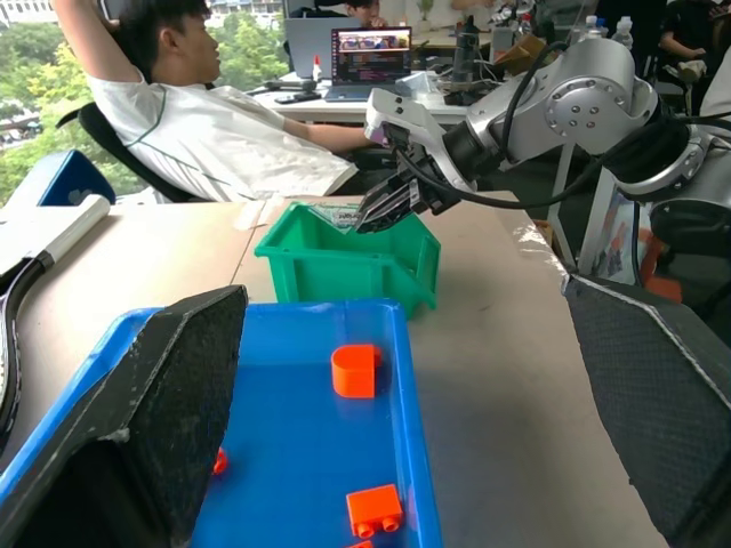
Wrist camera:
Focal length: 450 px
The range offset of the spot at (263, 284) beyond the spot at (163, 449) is 17.0 in.
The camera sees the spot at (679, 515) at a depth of 2.6 in.
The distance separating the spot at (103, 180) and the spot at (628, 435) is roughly 40.0 in.
